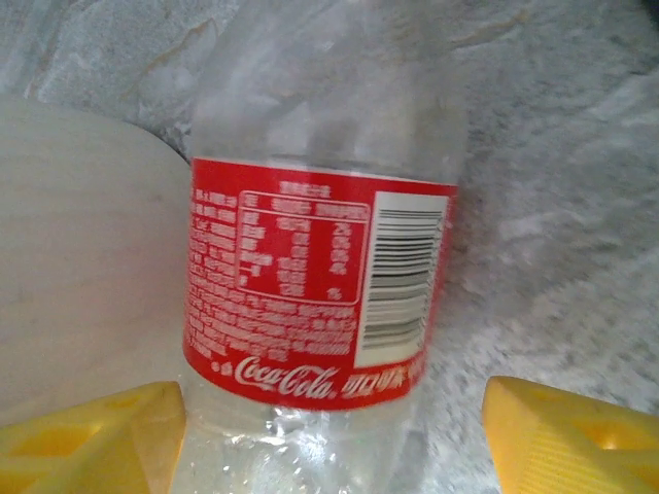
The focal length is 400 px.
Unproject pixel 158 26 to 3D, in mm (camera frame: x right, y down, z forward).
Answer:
(-74, -94, 170)

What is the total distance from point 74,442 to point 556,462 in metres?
0.084

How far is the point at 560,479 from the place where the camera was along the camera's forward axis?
2.56 inches

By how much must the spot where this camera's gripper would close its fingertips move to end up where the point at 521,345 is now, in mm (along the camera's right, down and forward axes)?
(51, -9, 15)

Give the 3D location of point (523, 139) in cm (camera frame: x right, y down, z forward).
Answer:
(5.0, -2.8, 10.3)

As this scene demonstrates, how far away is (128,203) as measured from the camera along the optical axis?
0.407ft

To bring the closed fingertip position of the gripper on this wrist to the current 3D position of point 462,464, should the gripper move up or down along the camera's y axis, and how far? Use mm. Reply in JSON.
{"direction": "down", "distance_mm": 30}

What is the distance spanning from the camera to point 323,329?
2.95 inches

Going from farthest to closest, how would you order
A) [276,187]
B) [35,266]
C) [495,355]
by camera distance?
[495,355], [35,266], [276,187]

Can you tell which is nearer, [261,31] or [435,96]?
[435,96]

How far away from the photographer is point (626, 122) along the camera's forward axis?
0.300ft

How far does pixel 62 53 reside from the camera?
8.28 inches

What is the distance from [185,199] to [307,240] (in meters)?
0.091

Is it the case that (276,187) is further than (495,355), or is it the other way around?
(495,355)

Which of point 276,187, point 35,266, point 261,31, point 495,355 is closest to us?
point 276,187

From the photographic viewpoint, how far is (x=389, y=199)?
73 millimetres

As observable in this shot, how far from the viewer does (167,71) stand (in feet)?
0.557

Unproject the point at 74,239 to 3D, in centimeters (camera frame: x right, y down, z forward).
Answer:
(-6.6, -0.2, 10.3)

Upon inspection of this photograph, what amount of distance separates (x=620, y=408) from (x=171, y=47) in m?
0.190

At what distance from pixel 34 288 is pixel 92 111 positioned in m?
0.147

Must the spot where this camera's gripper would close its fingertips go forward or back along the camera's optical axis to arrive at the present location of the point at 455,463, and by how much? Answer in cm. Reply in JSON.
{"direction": "forward", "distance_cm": 2.8}

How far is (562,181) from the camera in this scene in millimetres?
99

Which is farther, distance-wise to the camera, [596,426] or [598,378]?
[598,378]

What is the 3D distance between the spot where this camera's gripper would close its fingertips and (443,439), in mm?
51

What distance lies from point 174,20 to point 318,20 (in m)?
0.073

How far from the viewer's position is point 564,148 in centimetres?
9.8

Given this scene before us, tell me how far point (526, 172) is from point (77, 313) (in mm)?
116
